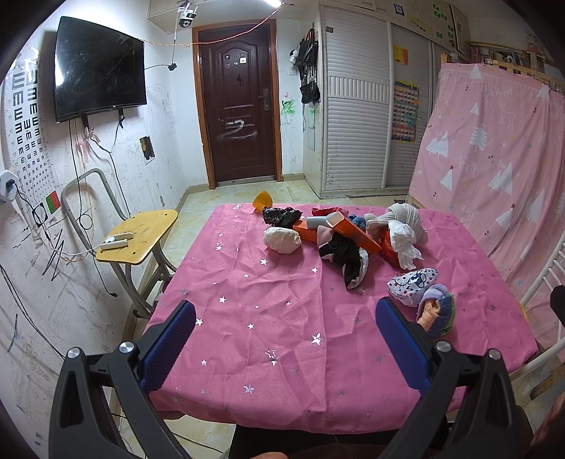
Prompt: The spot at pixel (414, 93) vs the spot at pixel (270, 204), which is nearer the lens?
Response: the spot at pixel (270, 204)

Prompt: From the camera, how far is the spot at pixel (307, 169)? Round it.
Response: 2.4 metres

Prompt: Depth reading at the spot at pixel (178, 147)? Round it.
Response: 2.1 metres

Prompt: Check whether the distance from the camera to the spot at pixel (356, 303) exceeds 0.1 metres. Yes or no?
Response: yes

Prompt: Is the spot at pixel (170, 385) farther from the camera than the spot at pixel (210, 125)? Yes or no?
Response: no

